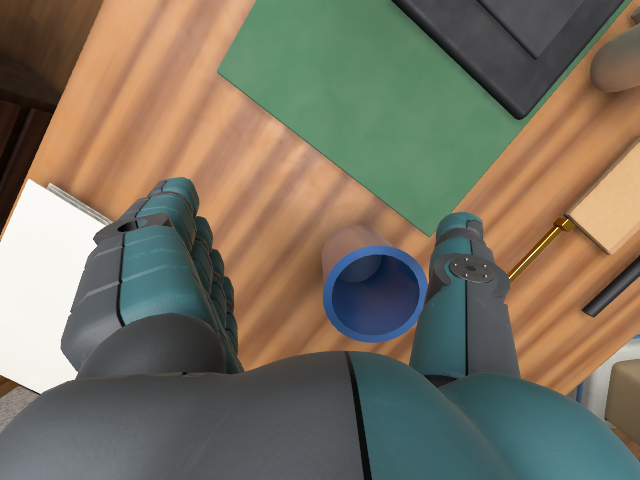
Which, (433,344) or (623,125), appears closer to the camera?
(433,344)

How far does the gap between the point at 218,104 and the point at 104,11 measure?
0.155 metres

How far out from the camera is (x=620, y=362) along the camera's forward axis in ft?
1.864

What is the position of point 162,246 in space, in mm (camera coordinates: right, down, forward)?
(-49, 2, 71)

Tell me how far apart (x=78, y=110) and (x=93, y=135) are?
3.1 cm

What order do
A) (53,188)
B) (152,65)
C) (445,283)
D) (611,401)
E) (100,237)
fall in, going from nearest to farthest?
(100,237) < (445,283) < (152,65) < (53,188) < (611,401)

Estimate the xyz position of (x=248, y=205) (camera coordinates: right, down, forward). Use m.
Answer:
(-0.099, -0.048, 0.320)

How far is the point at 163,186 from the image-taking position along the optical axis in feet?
0.435

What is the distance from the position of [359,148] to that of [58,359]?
533 millimetres

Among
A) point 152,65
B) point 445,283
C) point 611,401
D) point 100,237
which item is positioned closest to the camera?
point 100,237

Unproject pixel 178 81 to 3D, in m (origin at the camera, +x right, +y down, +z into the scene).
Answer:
(-0.174, -0.195, 0.284)

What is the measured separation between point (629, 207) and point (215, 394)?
530mm

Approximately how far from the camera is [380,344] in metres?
0.374

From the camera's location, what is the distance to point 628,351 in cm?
56.3

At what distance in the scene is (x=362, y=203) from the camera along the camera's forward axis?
0.322 meters

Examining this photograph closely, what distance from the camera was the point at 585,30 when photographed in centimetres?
26.6

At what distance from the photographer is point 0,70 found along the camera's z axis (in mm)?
758

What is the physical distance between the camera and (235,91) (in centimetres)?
28.8

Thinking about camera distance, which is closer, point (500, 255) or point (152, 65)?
point (152, 65)

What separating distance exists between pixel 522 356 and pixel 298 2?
23.64 inches

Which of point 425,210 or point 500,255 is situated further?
point 500,255

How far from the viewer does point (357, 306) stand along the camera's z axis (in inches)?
10.62

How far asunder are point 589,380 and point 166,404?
97.0cm
